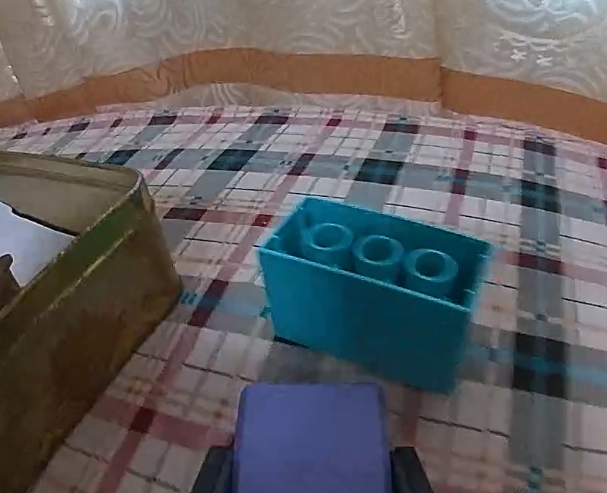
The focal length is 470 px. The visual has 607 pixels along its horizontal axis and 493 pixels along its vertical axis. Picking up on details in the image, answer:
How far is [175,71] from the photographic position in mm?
356

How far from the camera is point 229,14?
0.315 meters

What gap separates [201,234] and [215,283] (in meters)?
0.036

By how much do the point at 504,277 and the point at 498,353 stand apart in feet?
0.132

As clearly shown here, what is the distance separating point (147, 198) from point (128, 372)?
0.062 meters

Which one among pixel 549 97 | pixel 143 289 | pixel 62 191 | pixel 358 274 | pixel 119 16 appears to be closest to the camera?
pixel 358 274

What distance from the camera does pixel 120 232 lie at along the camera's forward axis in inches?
5.80

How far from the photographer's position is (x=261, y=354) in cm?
15.8

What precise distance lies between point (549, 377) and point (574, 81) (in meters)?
0.204

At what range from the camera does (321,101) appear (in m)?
0.320

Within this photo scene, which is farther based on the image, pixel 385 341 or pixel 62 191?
pixel 62 191

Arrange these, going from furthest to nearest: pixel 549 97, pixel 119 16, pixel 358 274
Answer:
pixel 119 16 → pixel 549 97 → pixel 358 274

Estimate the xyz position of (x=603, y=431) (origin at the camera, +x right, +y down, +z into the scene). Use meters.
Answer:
(0.097, 0.055, 0.120)

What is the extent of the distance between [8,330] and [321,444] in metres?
0.091

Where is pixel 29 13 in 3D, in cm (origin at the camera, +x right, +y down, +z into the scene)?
(-22.8, -21.2, 32.1)

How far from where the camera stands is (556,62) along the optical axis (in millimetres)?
246

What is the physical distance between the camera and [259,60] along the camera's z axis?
326 millimetres

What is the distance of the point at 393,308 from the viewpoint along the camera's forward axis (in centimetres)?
12.4

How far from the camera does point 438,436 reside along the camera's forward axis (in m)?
0.128

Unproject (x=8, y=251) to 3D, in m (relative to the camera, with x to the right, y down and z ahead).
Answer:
(-0.156, -0.004, 0.217)

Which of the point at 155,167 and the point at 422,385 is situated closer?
the point at 422,385

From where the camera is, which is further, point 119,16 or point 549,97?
point 119,16
